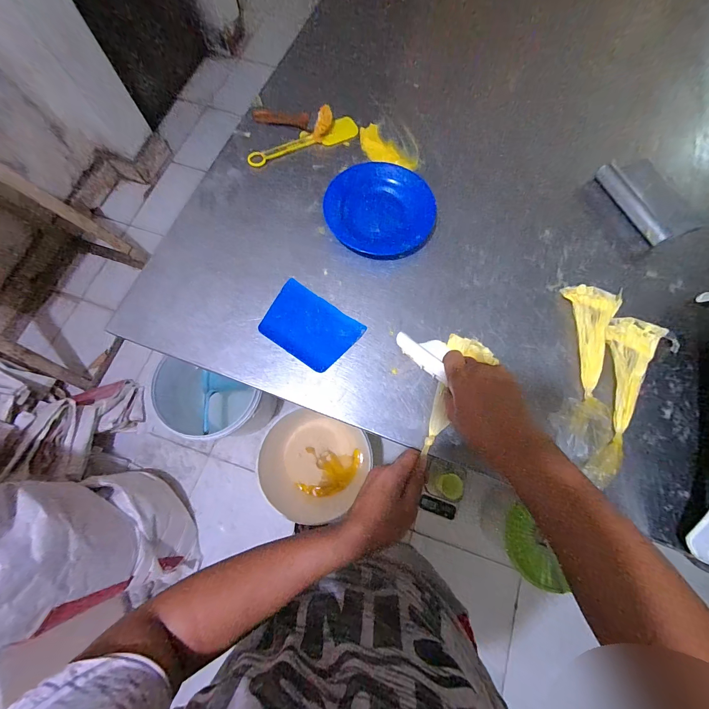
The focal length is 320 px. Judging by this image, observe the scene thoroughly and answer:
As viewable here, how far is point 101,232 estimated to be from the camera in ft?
4.071

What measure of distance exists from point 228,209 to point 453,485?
1080mm

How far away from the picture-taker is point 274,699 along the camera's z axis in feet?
0.610

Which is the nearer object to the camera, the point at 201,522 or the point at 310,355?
the point at 310,355

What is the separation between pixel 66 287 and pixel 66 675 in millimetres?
1547

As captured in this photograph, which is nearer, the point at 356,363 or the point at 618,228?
the point at 356,363

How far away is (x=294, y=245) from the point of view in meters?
0.485

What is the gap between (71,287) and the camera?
1294 mm

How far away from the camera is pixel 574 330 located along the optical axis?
0.445 m

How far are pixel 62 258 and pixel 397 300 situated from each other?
1.691 meters

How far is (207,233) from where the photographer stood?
481 mm

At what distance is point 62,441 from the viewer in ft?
3.211

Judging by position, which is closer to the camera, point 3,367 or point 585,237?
point 585,237

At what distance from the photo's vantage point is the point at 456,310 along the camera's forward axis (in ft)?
1.492

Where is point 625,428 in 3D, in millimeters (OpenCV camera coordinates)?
(340, 93, 397)

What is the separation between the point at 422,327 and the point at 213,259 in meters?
0.320

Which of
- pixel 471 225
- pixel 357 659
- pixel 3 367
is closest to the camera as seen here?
pixel 357 659

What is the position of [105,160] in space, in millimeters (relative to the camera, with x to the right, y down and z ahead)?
(-1141, -890, 1452)

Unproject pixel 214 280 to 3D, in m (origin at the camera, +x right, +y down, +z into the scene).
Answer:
(-0.198, -0.106, 0.450)

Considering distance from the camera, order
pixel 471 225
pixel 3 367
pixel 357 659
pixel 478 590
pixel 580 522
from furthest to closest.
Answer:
1. pixel 478 590
2. pixel 3 367
3. pixel 471 225
4. pixel 580 522
5. pixel 357 659

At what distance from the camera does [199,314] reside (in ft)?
1.416

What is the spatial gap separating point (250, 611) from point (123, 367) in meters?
1.323

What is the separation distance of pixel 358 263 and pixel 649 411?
0.438 metres
